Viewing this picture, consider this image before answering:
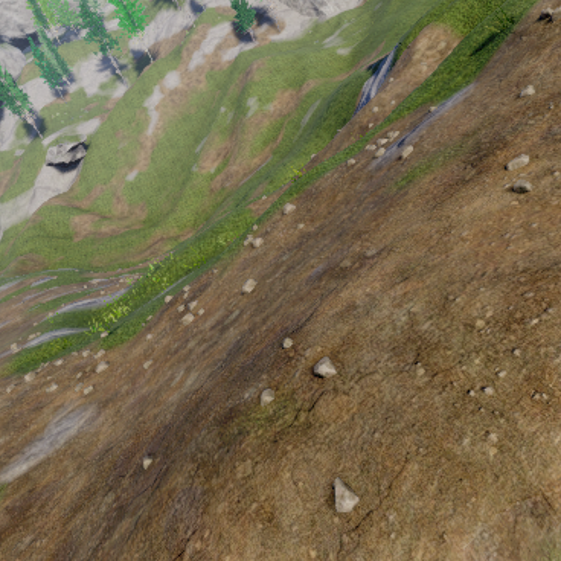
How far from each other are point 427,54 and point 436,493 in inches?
805

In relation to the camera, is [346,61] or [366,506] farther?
[346,61]

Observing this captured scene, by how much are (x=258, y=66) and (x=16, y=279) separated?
137ft

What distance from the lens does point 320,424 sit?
160 inches

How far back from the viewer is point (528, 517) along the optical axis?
2.83 m

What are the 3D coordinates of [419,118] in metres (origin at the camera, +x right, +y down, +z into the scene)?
(3.10, -3.58, 10.74)

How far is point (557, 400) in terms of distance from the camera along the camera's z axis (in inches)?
123

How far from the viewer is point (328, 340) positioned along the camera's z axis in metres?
5.01

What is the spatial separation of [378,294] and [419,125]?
6038 mm

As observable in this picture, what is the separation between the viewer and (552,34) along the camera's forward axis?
28.0 ft

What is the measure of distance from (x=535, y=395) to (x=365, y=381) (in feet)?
4.38

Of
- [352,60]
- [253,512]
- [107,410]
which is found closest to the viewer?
[253,512]

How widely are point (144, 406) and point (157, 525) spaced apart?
3.89m

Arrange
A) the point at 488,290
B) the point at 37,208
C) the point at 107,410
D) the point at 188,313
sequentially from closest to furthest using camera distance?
1. the point at 488,290
2. the point at 107,410
3. the point at 188,313
4. the point at 37,208

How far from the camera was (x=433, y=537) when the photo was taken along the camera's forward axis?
119 inches

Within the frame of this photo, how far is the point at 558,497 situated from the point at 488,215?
132 inches

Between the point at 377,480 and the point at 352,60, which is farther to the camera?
the point at 352,60

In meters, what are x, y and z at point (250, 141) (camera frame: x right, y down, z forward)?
(-3.44, -16.73, 59.48)

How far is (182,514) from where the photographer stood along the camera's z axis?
4467 millimetres

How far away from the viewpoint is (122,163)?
7216 centimetres

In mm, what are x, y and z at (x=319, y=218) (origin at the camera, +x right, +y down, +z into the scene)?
(816, -1250, 9985)

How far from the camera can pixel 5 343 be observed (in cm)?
2316

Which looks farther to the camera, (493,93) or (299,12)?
(299,12)
